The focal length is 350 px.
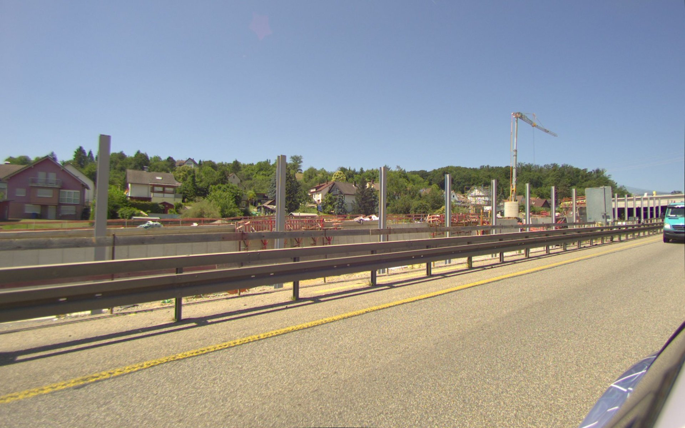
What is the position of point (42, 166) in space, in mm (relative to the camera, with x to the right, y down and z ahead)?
(-50438, -7214, 60459)

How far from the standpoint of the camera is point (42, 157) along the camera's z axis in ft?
197

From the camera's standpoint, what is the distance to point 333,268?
127 feet

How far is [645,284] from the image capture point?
7581 millimetres

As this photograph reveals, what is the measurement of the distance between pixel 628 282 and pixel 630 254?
272 inches

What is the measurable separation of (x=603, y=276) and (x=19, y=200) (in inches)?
3061

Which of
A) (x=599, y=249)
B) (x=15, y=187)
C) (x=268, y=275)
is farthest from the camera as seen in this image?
(x=15, y=187)

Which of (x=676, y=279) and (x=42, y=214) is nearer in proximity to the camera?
(x=676, y=279)

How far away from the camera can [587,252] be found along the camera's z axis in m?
13.9

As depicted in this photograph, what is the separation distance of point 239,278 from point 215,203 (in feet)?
132

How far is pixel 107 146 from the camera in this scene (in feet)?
28.1

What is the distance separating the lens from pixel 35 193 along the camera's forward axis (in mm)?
58910

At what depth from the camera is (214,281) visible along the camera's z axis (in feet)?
102

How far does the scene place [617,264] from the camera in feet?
35.0

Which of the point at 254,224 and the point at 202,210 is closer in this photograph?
the point at 254,224

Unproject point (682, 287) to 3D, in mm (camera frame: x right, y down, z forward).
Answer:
(7102, 1535, 7300)

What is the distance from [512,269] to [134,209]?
2372 inches

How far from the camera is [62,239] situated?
16.5ft

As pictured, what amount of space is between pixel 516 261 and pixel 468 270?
2822mm

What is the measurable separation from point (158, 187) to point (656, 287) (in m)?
86.4

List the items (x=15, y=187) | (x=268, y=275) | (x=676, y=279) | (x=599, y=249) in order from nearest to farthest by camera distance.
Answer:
(x=676, y=279) < (x=599, y=249) < (x=268, y=275) < (x=15, y=187)

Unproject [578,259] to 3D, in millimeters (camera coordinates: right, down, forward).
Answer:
(7930, 1575, 11679)

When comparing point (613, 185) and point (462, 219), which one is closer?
point (613, 185)
